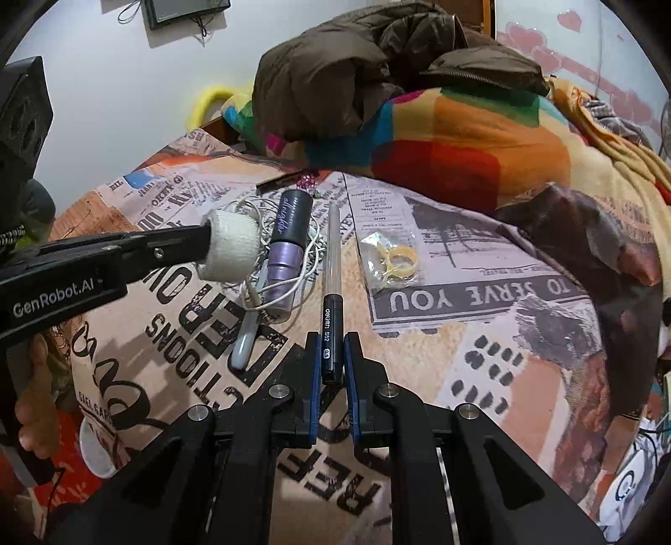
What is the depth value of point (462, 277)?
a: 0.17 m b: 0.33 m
a: 0.17 m
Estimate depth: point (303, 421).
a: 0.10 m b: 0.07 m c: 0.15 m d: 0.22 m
b: 0.07 m
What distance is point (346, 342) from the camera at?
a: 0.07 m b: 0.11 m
b: 0.11 m
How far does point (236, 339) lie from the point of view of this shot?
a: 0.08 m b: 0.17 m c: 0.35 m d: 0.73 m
b: 0.17 m
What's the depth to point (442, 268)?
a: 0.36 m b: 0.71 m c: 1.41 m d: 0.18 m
d: 0.18 m
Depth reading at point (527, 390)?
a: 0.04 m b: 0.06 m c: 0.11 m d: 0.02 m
c: 0.11 m
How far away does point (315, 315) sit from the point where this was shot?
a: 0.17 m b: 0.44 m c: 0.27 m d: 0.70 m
a: 0.17 m
